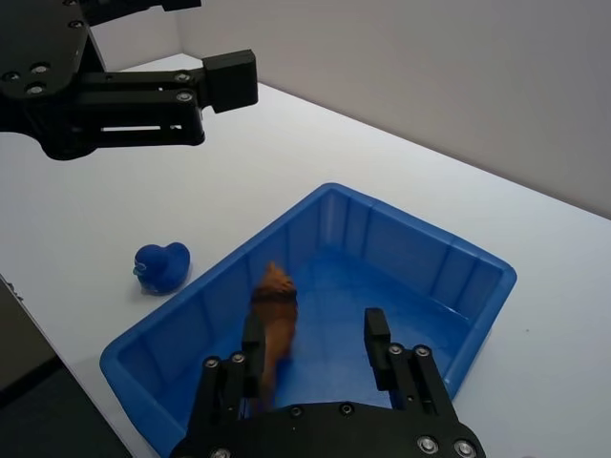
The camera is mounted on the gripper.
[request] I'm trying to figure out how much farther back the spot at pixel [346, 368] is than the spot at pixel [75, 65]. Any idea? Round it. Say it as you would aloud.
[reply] Seven inches.
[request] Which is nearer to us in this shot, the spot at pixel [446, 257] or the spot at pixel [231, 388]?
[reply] The spot at pixel [231, 388].
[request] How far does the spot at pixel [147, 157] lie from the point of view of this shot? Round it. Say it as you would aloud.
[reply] Twenty inches.
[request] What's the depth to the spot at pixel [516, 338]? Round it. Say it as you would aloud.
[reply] Thirteen inches.
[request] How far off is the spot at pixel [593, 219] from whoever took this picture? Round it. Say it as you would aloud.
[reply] Seventeen inches.
